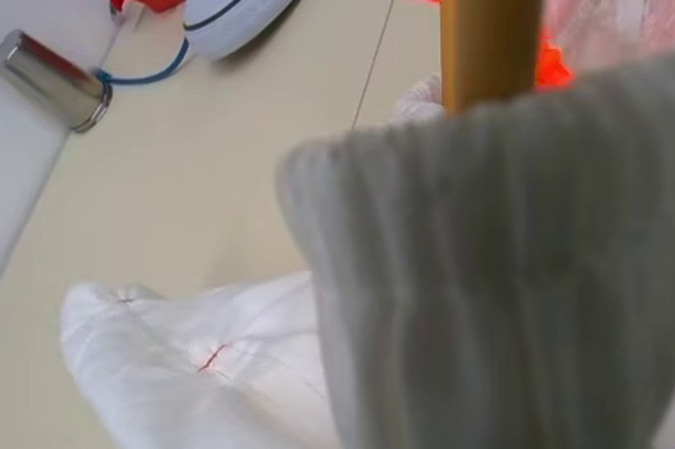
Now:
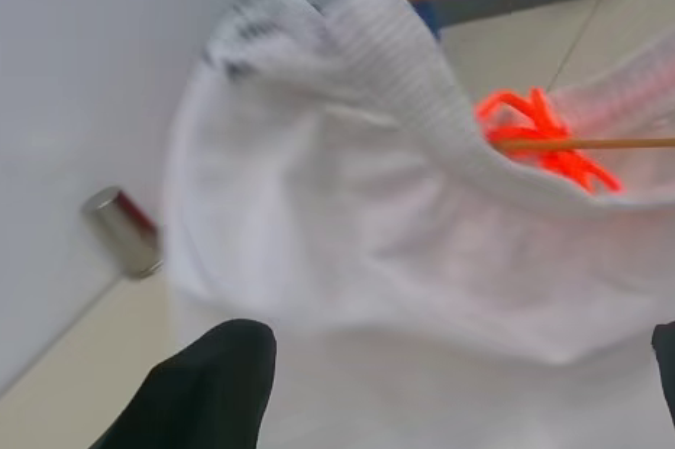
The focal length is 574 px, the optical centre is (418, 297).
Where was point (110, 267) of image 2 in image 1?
[53, 126]
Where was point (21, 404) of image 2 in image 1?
[19, 274]
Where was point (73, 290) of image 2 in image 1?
[24, 157]
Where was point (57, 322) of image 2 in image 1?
[22, 193]
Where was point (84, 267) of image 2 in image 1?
[26, 131]
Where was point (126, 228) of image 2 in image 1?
[50, 77]
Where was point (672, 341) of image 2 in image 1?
on the gripper
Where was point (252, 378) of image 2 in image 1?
on the gripper
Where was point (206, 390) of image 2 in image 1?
on the gripper
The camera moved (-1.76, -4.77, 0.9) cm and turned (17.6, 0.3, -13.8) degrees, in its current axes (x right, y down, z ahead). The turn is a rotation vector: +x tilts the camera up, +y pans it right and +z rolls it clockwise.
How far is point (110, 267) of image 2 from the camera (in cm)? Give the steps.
Same point in image 1: (53, 126)
Lens distortion: too large to triangulate
Depth by eye ≈ 60.9 cm
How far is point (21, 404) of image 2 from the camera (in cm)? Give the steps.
Same point in image 1: (19, 274)
Lens distortion: too large to triangulate
Depth by eye ≈ 50.4 cm
